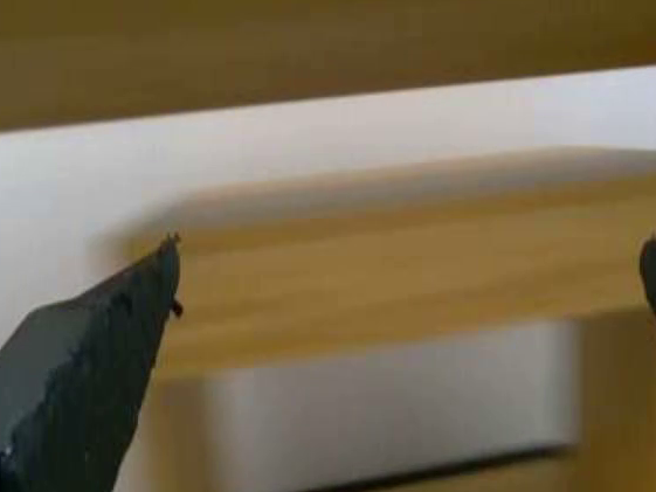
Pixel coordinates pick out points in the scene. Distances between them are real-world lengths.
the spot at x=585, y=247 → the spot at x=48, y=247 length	80.0 cm
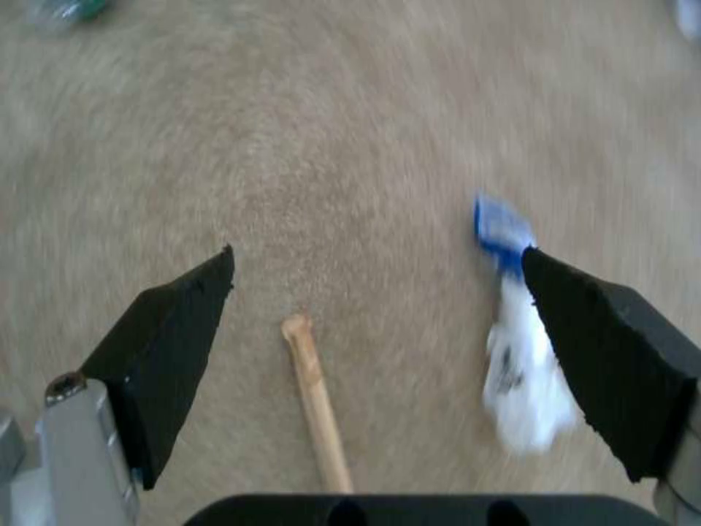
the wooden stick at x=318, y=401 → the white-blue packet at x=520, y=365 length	16.8 cm
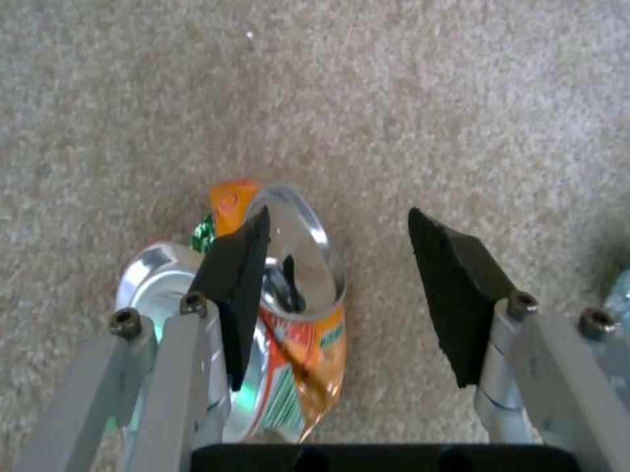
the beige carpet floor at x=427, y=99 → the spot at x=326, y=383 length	15.3 cm
